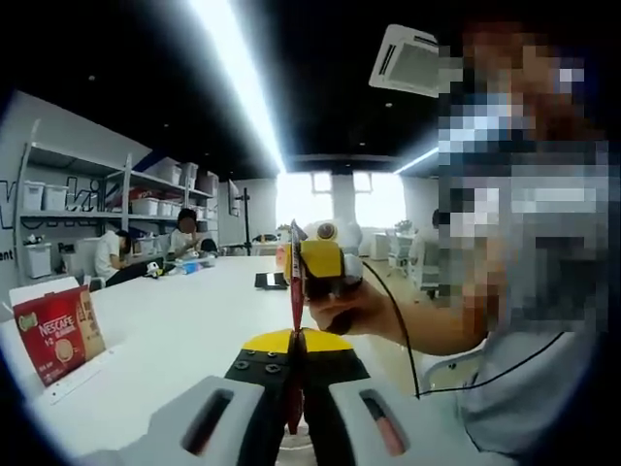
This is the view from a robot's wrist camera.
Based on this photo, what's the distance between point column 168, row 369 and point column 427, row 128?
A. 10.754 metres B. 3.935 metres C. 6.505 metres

B. 3.935 metres

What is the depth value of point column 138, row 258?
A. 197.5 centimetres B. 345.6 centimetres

A. 197.5 centimetres

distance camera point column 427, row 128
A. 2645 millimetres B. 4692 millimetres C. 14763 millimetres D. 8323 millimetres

A. 2645 millimetres

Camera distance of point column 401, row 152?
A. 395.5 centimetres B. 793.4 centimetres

A. 395.5 centimetres

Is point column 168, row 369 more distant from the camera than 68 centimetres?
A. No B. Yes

A. No

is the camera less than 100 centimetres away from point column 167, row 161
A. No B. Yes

A. No

